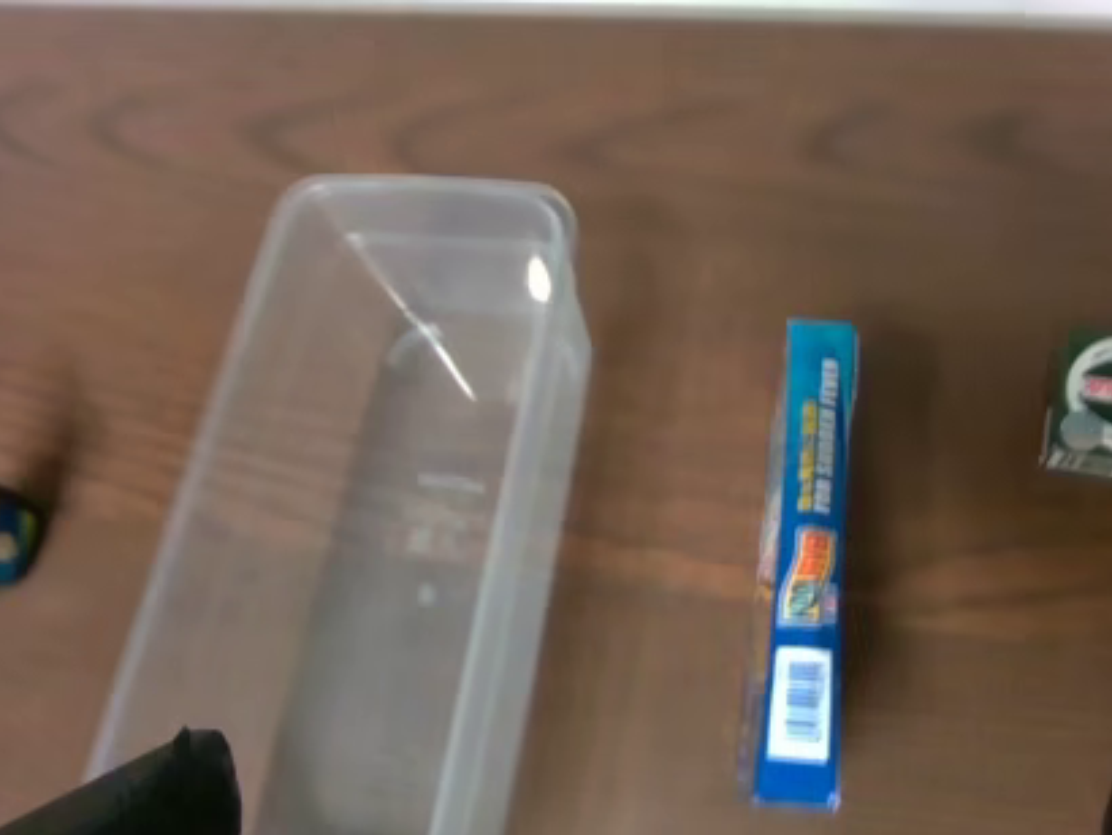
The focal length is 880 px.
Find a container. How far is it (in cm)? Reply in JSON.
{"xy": [348, 586], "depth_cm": 42.0}
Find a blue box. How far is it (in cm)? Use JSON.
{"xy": [796, 676], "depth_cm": 28.2}
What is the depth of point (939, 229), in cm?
45.0
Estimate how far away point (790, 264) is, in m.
0.453
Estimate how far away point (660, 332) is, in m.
0.448
